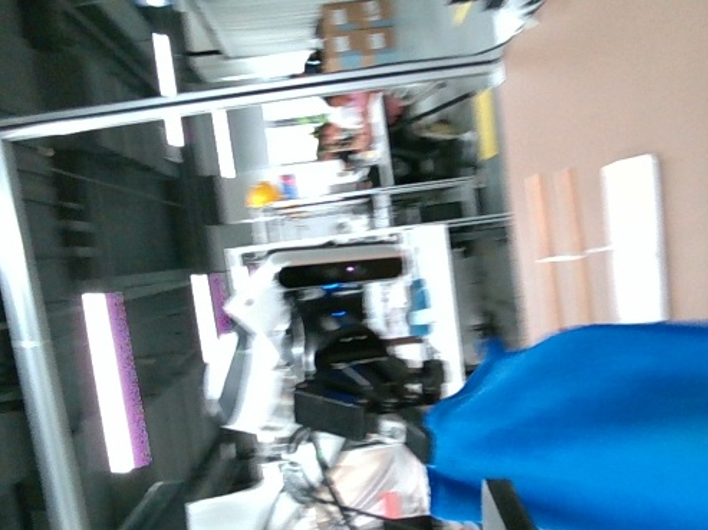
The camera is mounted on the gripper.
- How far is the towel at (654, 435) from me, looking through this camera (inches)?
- 9.2 inches
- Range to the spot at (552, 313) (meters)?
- 1.069 meters
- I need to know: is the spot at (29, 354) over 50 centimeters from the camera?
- Yes
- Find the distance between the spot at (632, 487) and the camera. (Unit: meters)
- 0.222 meters
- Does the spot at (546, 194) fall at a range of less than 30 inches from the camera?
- No
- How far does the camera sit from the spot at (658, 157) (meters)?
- 0.706 meters
